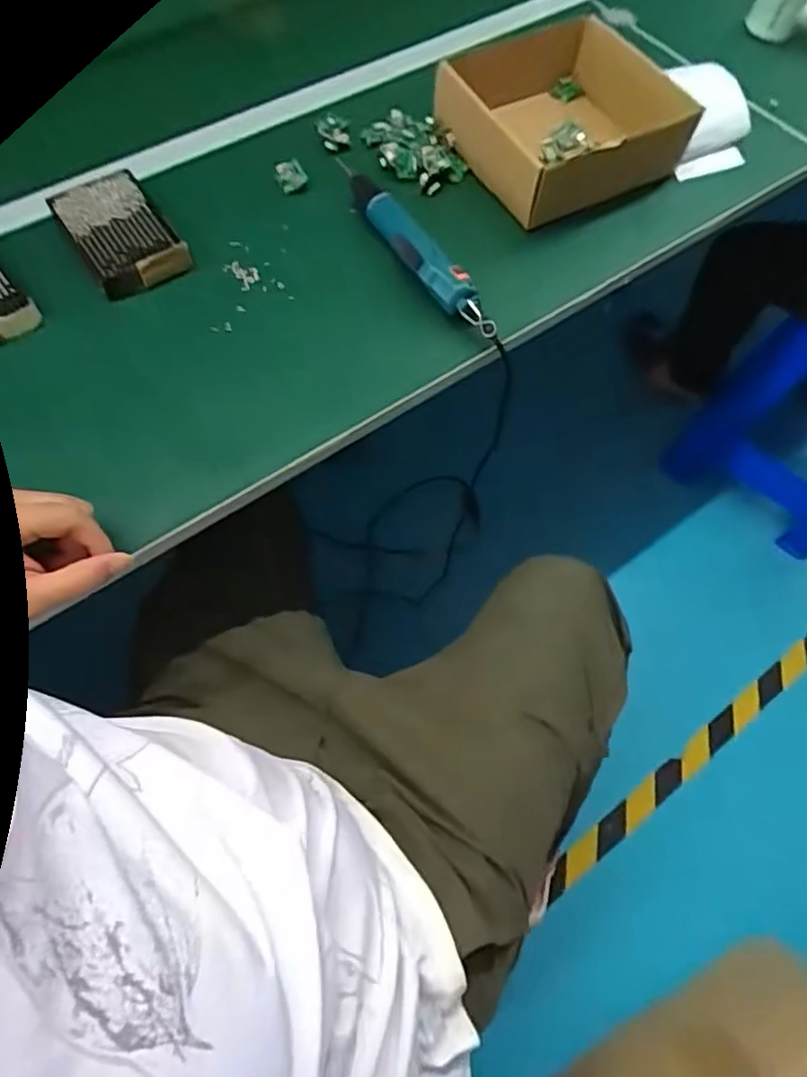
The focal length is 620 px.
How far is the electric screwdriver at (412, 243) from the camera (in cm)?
59.1
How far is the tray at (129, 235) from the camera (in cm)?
58.7
